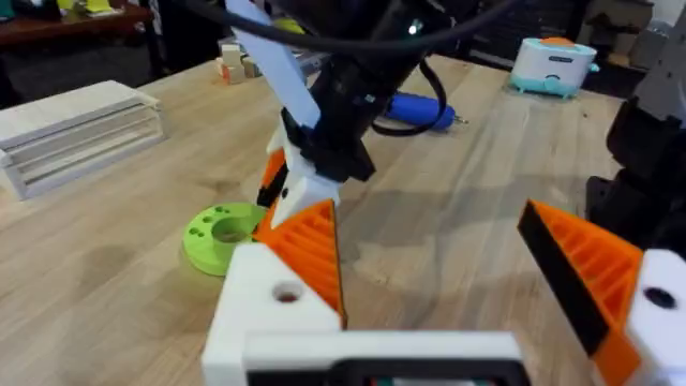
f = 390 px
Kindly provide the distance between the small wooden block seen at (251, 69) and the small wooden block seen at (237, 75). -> Approximately 3.8 cm.
